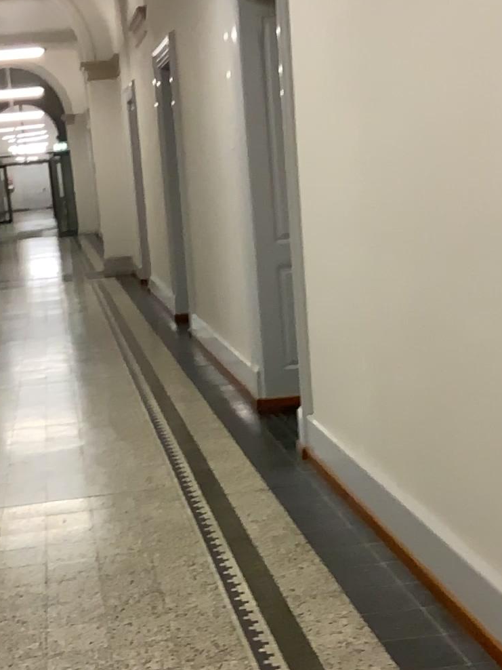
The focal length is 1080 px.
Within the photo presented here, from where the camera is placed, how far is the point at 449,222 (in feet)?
10.9

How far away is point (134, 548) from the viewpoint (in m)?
4.09

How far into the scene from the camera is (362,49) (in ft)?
13.1

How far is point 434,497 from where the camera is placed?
3679mm

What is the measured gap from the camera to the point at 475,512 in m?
3.32

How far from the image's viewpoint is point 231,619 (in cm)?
344

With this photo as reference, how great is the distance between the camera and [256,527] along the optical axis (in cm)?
420

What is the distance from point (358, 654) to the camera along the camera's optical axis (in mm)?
3149

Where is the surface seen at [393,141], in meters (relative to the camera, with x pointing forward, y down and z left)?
(3.76, -0.65, -0.48)

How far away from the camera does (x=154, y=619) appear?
3.47 metres

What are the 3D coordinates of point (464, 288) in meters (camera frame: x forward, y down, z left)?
(3.24, -0.13, -0.62)
